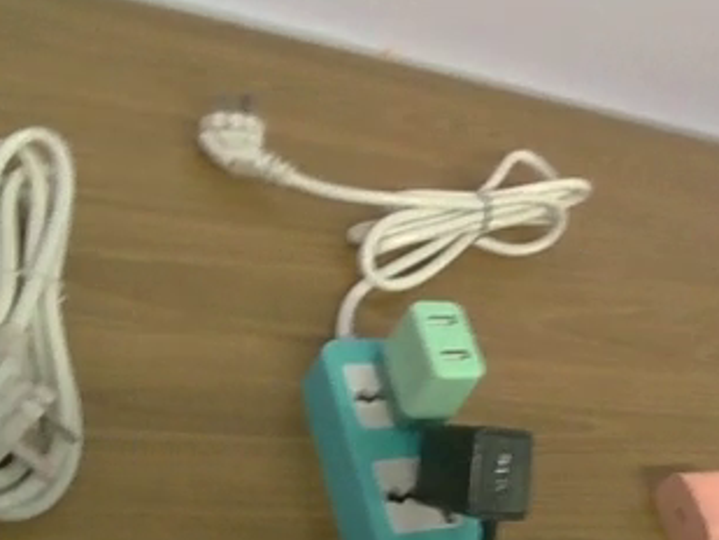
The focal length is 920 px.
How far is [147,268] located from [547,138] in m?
0.343

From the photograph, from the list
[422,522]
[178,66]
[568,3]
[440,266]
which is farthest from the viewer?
[568,3]

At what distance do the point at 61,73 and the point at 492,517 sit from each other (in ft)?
1.110

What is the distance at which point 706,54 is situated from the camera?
2.418ft

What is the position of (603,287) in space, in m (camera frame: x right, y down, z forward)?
(0.159, 0.011, 0.580)

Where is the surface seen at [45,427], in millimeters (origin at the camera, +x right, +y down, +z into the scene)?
(-117, 59, 358)

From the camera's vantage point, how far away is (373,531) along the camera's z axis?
1.197 feet

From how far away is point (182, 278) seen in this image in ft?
1.484

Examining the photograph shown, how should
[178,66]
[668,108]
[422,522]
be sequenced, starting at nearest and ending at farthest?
[422,522]
[178,66]
[668,108]

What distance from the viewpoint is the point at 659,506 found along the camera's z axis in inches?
18.45

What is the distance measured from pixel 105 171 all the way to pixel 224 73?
0.403 ft

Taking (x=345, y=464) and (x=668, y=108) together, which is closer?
(x=345, y=464)

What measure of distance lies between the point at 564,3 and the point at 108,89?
339 millimetres

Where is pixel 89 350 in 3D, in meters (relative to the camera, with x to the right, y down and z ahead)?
(-0.115, 0.035, 0.406)

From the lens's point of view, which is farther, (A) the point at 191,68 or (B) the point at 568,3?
(B) the point at 568,3

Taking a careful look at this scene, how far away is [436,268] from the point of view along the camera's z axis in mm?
511

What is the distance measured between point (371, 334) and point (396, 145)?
0.163 m

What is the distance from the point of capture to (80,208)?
45.7cm

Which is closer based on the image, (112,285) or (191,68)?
(112,285)

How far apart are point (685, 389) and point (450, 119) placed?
0.798ft

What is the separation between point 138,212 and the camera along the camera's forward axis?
18.48 inches

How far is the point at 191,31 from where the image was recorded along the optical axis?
0.585 m

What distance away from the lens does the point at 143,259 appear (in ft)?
1.478
